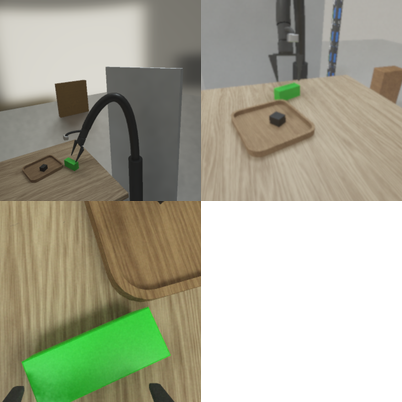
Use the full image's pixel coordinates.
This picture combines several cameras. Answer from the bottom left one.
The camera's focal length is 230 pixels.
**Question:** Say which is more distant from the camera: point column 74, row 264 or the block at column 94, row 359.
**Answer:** point column 74, row 264

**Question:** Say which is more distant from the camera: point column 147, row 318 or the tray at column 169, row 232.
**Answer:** the tray at column 169, row 232

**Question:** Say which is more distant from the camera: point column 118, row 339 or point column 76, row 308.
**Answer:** point column 76, row 308

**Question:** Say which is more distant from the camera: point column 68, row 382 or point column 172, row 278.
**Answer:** point column 172, row 278

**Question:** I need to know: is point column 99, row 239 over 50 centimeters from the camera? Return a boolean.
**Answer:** false

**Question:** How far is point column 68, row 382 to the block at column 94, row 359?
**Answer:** 2.3 centimeters

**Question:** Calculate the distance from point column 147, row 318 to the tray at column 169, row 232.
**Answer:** 10.1 centimeters

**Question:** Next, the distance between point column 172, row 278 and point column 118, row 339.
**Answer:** 9.0 centimeters

